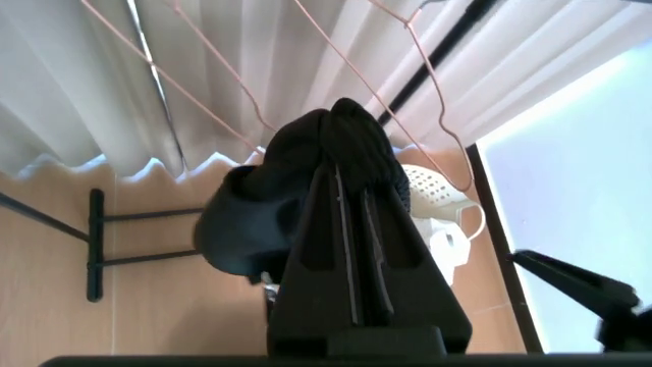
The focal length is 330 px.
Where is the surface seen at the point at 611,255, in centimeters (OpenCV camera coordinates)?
(107.7, 27.8, 123.2)

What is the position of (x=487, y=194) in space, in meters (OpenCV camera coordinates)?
(0.869, 0.070, 1.753)

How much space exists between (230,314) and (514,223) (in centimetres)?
136.6

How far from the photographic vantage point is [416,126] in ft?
4.976

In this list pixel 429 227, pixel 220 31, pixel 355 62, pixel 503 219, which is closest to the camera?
pixel 220 31

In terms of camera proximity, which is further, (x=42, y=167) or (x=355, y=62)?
(x=42, y=167)

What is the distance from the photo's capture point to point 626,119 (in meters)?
1.160

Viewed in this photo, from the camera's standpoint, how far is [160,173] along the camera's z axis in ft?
4.631

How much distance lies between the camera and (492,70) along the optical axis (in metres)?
1.168

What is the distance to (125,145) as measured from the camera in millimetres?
1181

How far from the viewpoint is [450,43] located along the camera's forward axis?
3.180 ft

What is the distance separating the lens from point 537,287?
1.529 metres

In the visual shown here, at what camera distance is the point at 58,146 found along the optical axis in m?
1.131

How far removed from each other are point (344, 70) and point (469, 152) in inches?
44.26

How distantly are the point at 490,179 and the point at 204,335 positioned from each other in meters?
1.521

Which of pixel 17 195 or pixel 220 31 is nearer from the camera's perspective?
pixel 220 31

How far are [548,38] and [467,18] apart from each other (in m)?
0.351

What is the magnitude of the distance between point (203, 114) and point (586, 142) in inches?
56.55

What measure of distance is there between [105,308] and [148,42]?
37.97 inches

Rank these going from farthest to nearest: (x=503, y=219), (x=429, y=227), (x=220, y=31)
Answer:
1. (x=503, y=219)
2. (x=429, y=227)
3. (x=220, y=31)

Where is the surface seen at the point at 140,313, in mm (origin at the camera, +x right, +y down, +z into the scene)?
(-661, 484, 1213)

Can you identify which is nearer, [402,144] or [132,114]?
[132,114]

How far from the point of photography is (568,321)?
140.4 centimetres
